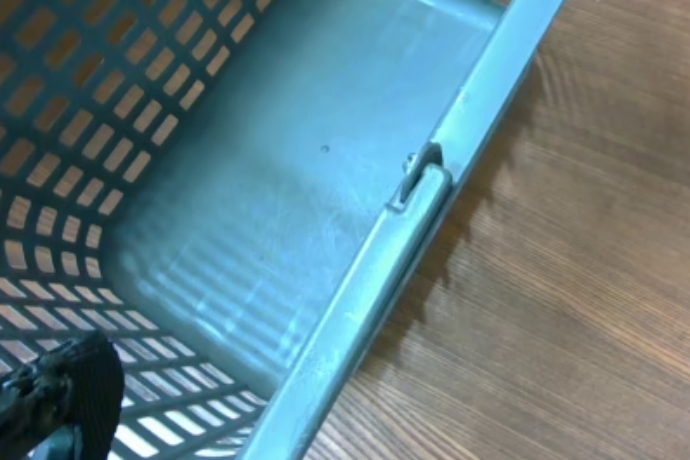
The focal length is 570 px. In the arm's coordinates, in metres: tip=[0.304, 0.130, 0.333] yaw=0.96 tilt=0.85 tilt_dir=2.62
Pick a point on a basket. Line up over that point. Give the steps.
Basket: pixel (200, 40)
Where the gripper would land: (461, 386)
Error right in the picture ~ -0.201 m
Error up in the picture ~ 0.254 m
Picture right, in the arm's axes = (cos(yaw), sin(yaw)) = (cos(0.96), sin(0.96)) = (0.574, 0.819)
Picture up, in the arm's axes = (-sin(yaw), cos(yaw)) = (-0.819, 0.574)
Move = error right * picture right + error up * picture up = -0.201 * (0.574, 0.819) + 0.254 * (-0.819, 0.574) = (-0.323, -0.019) m
Target = tip + move = (0.304, 0.130) + (-0.323, -0.019) = (-0.019, 0.111) m
Distance to move = sqrt((-0.323)**2 + (-0.019)**2) = 0.324 m
Lined up before the move (within 0.02 m)? 0.324 >= 0.02, so no
